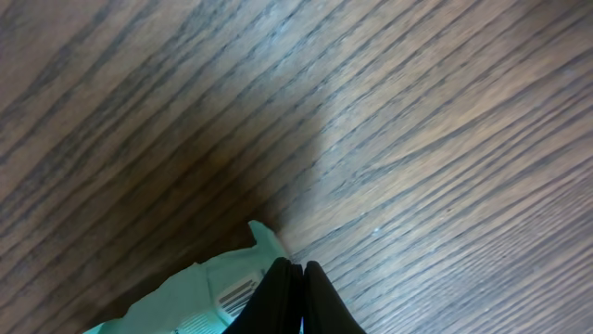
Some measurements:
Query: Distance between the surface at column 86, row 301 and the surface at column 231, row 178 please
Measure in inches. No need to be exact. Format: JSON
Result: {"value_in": 3}
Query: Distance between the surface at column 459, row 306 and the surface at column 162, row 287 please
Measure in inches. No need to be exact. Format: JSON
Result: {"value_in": 5}
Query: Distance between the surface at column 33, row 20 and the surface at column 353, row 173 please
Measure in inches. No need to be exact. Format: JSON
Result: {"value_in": 5}
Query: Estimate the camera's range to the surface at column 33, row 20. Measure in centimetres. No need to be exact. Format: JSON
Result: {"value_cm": 9}
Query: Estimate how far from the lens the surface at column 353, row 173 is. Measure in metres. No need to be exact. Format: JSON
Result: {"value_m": 0.11}
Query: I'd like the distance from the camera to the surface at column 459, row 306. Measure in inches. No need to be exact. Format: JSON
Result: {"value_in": 5}
